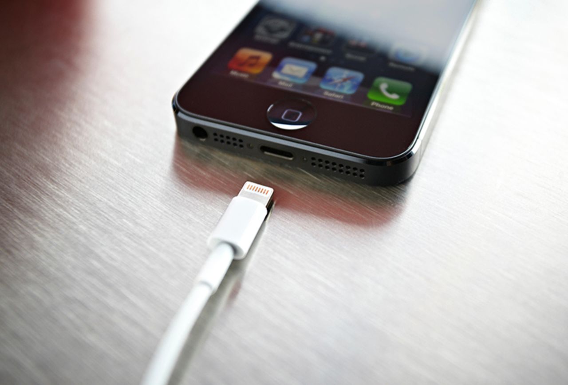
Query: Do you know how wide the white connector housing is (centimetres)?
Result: 0.8 cm
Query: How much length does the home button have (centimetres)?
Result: 1.0 cm
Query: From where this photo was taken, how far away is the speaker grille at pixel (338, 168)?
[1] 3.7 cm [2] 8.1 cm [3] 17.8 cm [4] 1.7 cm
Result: 3
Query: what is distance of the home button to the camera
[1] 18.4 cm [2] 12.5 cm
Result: 1
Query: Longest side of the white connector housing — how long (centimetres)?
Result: 1.3 cm
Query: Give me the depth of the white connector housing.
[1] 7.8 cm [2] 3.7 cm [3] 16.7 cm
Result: 3
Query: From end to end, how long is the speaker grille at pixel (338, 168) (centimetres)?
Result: 1.1 cm
